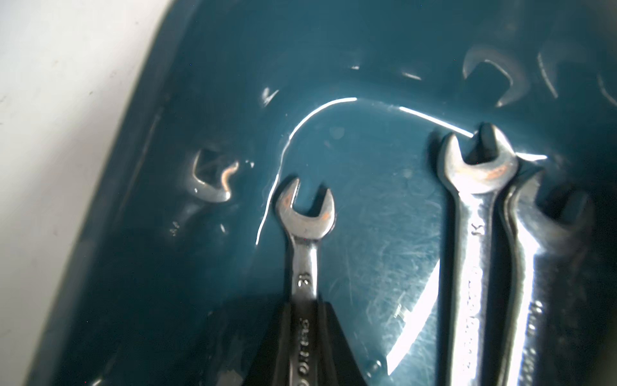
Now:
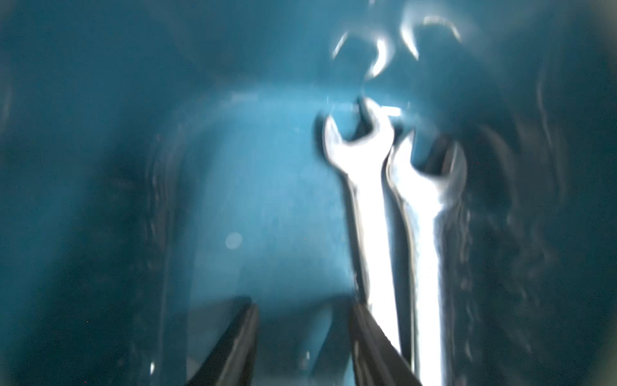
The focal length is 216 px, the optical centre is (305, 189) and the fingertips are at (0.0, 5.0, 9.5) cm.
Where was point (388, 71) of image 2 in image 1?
[519, 104]
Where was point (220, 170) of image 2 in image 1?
[330, 158]
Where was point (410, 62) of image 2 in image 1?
[545, 100]
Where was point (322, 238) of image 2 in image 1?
[417, 251]
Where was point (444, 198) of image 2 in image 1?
[562, 246]
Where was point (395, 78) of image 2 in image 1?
[526, 112]
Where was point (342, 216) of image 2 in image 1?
[441, 234]
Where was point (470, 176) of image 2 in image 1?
[595, 231]
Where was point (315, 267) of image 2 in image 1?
[403, 278]
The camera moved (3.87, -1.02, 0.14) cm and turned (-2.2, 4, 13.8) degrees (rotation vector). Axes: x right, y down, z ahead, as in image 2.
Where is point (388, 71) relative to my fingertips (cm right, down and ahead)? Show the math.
Same point in image 1: (519, 104)
Lens distortion: small
Corrected for the turn = (519, 104) rotated by (2.2, -4, -13.8) degrees = (469, 55)
Shift in x = 469 - 388 = 81 px
Pixels from centre = 469 - 305 = 164 px
Depth = (focal length * move right - pixels from centre * move ahead) / shift = (216 * 3.87 - 164 * 0.14) / 81 = (835.92 - 22.96) / 81 = 812.96 / 81 = 10.0 cm
Right of the camera ≈ 3.8 cm
Down from the camera ≈ -5.1 cm
Offset = (right, down, depth) - fingertips = (3.8, -5.1, 10.0) - (0.0, 5.0, 9.5) = (3.8, -10.1, 0.5) cm
Would closing now pinch that exact spot? no
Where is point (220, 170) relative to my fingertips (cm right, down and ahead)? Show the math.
Same point in image 1: (330, 158)
Lens distortion: small
Corrected for the turn = (330, 158) rotated by (2.2, -4, -13.8) degrees = (306, 146)
Shift in x = 306 - 220 = 86 px
Pixels from centre = 306 - 305 = 1 px
Depth = (focal length * move right - pixels from centre * move ahead) / shift = (216 * 3.87 - 1 * 0.14) / 86 = (835.92 - 0.14) / 86 = 835.78 / 86 = 9.7 cm
Right of the camera = (x - centre x) * depth / focal length = (220 - 305) * 9.7 / 216 = -3.8 cm
Down from the camera = (y - centre y) * depth / focal length = (170 - 189) * 9.7 / 216 = -0.9 cm
Offset = (right, down, depth) - fingertips = (-3.8, -0.9, 9.7) - (0.0, 5.0, 9.5) = (-3.8, -5.9, 0.2) cm
Would closing now pinch that exact spot? no
